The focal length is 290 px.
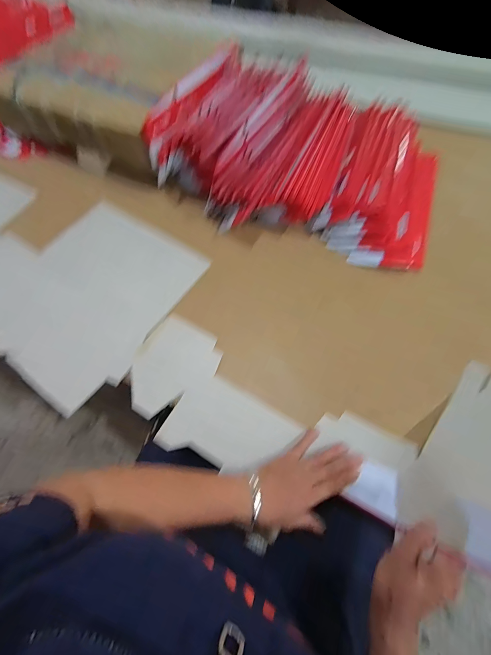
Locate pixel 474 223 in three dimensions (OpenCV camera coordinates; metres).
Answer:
(0.550, -0.250, 0.694)

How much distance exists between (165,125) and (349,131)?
0.425 meters

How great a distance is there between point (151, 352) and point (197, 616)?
375 mm

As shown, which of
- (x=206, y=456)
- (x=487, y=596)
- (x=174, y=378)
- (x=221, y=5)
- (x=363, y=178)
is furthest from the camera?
(x=221, y=5)

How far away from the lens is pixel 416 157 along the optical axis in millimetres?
655

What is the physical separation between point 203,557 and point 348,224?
561 mm

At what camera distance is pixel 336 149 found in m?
0.640

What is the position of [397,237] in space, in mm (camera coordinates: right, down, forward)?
(296, -175, 564)

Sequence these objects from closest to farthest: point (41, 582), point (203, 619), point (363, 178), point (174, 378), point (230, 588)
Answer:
point (41, 582) → point (203, 619) → point (230, 588) → point (174, 378) → point (363, 178)

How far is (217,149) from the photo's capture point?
0.616 meters

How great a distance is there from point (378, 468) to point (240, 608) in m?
0.259

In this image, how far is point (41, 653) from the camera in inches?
5.19

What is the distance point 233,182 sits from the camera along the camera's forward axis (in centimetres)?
57.6

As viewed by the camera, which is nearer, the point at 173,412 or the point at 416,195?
the point at 173,412

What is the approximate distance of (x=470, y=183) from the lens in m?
0.729

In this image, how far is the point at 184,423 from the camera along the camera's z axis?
46.3 cm

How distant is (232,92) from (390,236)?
18.49 inches

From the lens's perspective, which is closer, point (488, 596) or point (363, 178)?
point (363, 178)

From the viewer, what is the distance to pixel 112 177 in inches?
30.29

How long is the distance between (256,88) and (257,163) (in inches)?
9.16

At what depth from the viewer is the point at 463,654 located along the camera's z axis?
0.867 metres

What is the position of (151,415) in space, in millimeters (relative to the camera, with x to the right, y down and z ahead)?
(-151, 140, 463)
